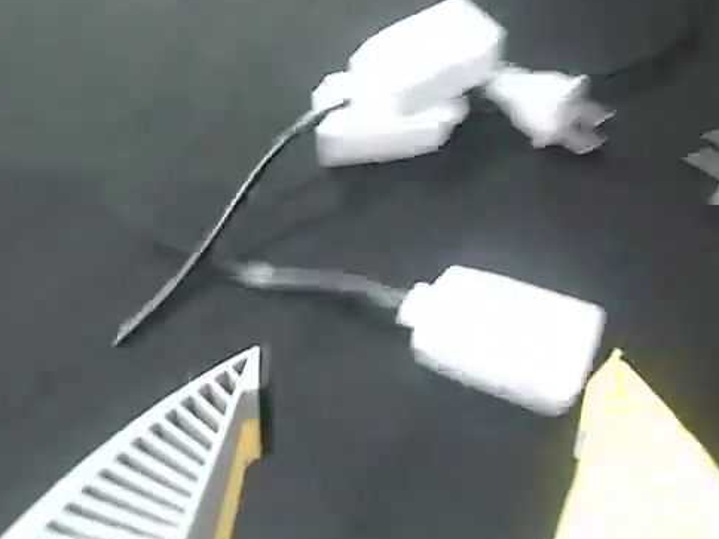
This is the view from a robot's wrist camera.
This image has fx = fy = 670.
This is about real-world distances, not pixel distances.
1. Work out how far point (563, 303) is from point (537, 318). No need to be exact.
The distance is about 1 centimetre.
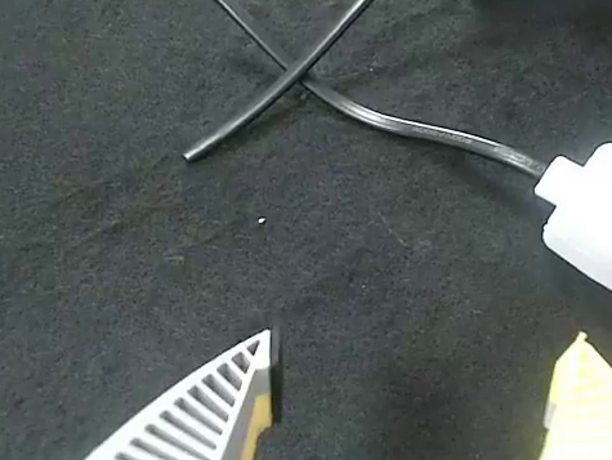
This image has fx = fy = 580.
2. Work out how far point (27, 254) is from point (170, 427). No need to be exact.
The distance is about 10 centimetres.
